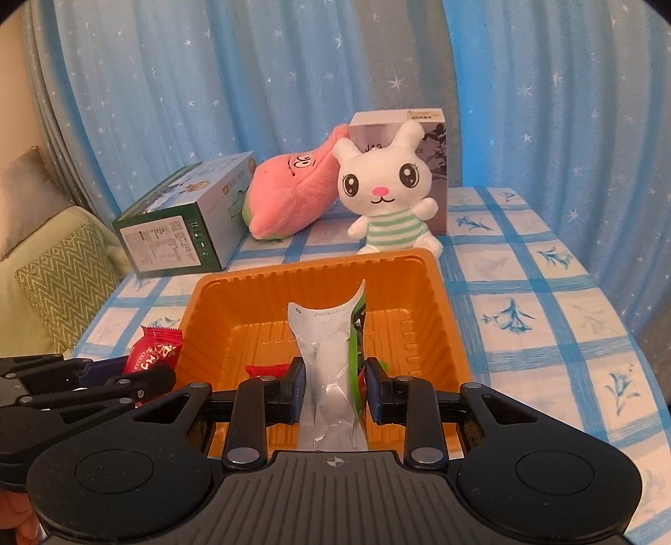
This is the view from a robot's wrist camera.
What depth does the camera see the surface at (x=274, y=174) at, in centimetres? 47.4 centimetres.
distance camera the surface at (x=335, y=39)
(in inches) That's 20.1 inches.
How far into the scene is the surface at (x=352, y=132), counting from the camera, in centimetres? Maybe 39.7 centimetres.
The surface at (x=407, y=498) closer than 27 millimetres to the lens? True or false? False
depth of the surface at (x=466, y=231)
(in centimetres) Roughly 46.4 centimetres from the viewpoint.
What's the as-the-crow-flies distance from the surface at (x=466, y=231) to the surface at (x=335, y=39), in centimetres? Just about 49.0 centimetres.
